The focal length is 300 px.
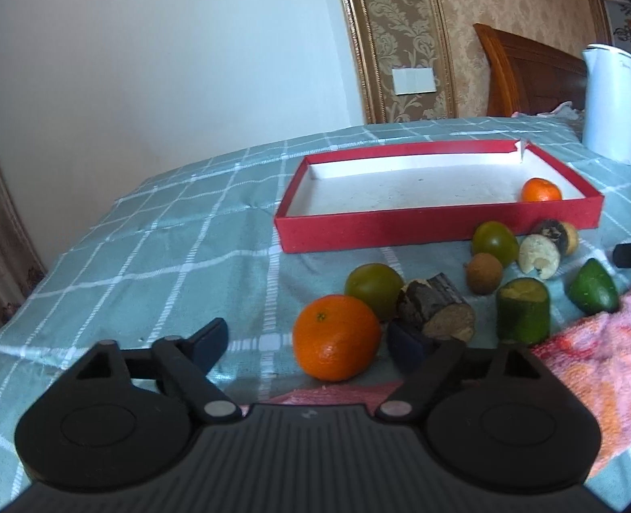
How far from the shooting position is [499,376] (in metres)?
0.066

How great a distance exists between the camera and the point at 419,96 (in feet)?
2.866

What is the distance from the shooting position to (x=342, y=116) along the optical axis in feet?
2.998

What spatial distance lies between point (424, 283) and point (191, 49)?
2.953 feet

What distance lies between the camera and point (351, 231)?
23.0cm

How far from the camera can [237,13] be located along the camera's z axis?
0.648 meters

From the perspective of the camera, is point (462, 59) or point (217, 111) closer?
point (217, 111)

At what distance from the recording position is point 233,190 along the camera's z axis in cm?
42.6

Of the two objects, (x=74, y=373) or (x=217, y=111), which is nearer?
(x=74, y=373)

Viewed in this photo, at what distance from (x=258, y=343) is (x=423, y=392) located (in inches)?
4.95

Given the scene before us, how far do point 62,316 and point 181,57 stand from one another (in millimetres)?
785

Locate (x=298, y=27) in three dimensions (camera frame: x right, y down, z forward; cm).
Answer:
(-4.8, -70.1, 72.6)

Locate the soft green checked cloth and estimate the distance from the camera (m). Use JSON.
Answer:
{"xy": [156, 256], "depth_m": 0.294}

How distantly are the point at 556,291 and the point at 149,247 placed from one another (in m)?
0.395

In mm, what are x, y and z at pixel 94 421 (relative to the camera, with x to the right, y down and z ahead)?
(-48, 36, 45)

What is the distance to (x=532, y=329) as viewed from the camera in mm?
118

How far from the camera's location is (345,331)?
0.130 metres
